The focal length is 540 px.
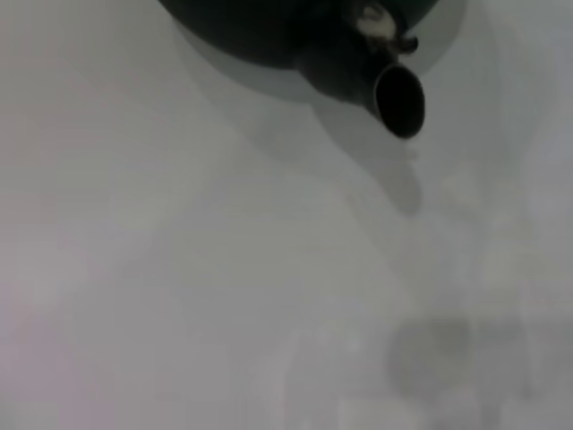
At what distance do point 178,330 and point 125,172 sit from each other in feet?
0.223

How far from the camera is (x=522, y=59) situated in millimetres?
265

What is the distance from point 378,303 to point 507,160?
3.59 inches

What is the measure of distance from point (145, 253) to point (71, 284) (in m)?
0.030

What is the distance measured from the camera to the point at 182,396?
0.208 metres

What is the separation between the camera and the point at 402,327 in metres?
0.227

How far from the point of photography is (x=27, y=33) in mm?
231

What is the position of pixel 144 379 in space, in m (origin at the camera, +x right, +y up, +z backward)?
(-0.056, -0.062, -0.207)

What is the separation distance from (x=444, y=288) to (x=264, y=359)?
3.25 inches

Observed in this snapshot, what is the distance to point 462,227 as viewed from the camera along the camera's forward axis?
241mm

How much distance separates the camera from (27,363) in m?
0.203

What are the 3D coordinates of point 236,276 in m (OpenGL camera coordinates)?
(-0.023, -0.025, -0.221)

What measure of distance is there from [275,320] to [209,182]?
0.209 ft

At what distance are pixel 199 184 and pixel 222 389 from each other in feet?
0.271

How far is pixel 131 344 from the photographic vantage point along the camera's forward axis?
20.9 centimetres

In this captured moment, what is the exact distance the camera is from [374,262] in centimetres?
23.1

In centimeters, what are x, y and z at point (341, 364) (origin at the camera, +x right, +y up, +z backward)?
(2.0, -6.0, -22.0)

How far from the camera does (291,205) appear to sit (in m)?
0.231
